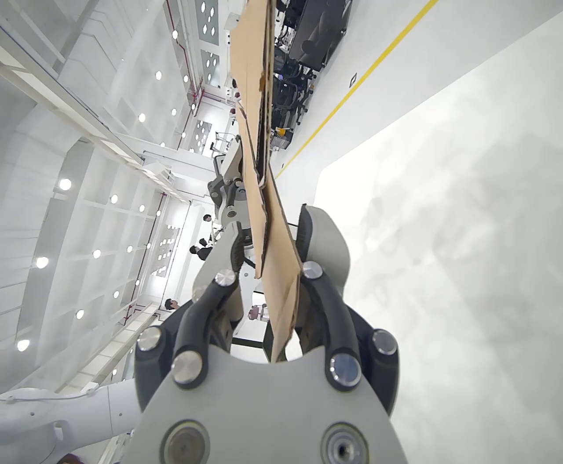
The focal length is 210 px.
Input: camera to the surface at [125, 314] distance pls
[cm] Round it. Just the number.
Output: 589
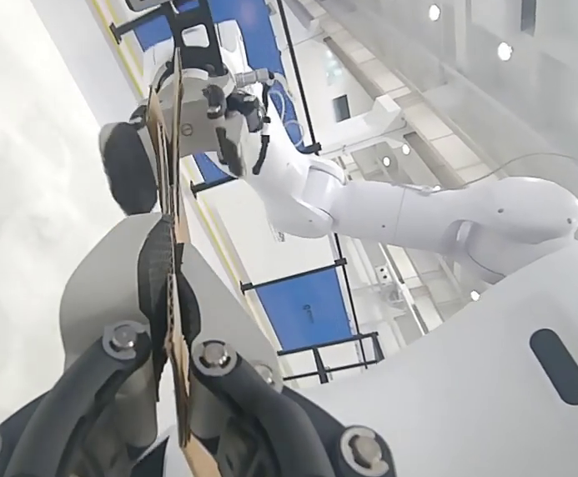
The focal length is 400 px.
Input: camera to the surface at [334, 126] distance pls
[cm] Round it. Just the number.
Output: 661
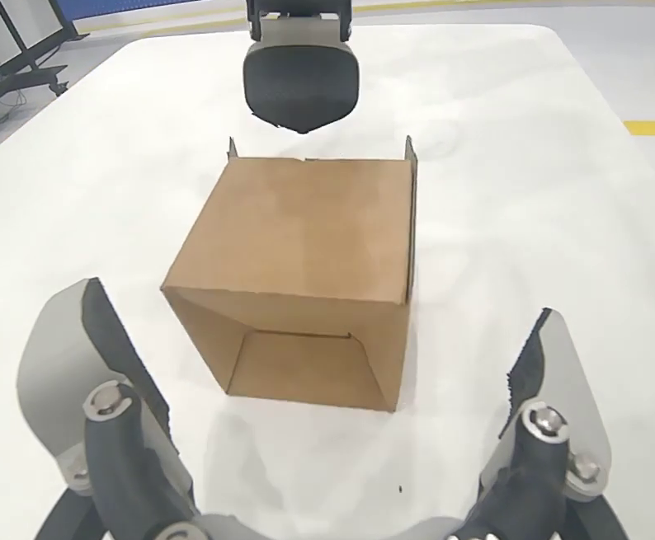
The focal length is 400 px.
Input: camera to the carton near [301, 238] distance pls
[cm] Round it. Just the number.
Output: 14
